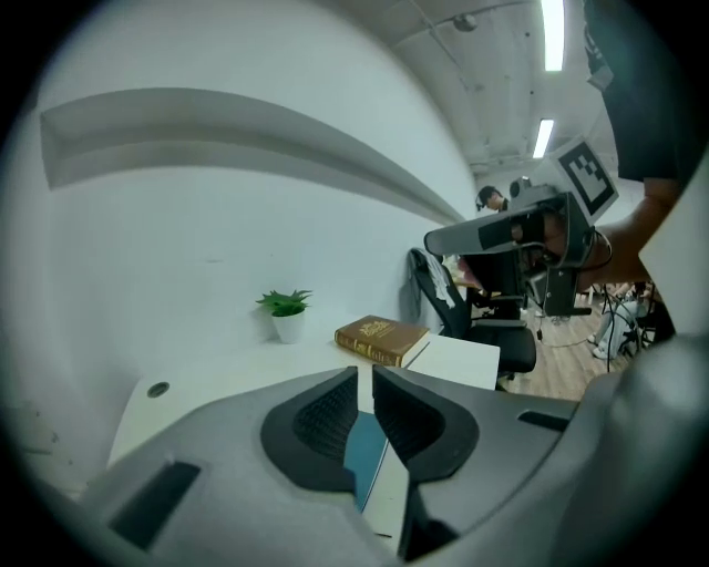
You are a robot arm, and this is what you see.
Quick one: depth of the point at (362, 205)? Round it. Write numbers in words.

Thirty-two inches

I want the one farther from the camera, the point at (273, 254) or the point at (418, 250).

The point at (418, 250)

Which would the camera see as farther away: the point at (361, 272) or the point at (248, 374)?

The point at (361, 272)

How far from the camera would you say the point at (394, 328) is? Round it. Write numbers in words.

Eighteen inches

Using depth, how far is the point at (362, 205) from the point at (248, 374)? Round it. Write numbers in words.

Thirty-three inches

